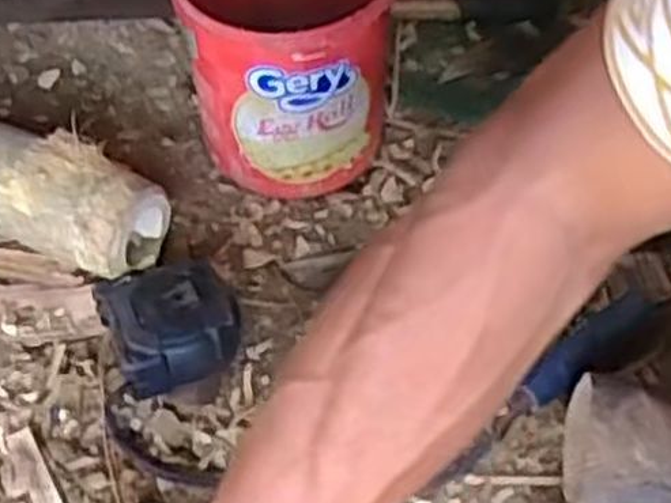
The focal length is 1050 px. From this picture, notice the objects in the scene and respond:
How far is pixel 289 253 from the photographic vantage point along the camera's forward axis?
72.5 cm

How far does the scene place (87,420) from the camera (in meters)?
0.631

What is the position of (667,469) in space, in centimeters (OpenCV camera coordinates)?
(16.7, 11.2, 58.2)

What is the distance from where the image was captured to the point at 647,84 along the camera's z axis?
33.3 cm

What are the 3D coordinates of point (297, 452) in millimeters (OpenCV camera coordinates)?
(-15, 75, 397)

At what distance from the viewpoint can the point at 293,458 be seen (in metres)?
0.397

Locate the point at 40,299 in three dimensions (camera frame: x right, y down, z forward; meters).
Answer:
(-0.197, 0.033, 0.681)

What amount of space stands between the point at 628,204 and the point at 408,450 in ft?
0.375

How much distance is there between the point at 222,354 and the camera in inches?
25.03

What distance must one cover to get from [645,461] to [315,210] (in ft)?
0.901

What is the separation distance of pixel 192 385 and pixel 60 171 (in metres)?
0.160

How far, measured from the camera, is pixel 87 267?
2.158 ft

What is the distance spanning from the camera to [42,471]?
597mm

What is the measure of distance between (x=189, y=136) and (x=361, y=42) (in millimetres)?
185

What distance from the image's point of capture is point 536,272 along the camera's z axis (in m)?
0.371

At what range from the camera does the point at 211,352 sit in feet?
2.071

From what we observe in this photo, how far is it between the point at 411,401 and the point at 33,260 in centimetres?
38.7
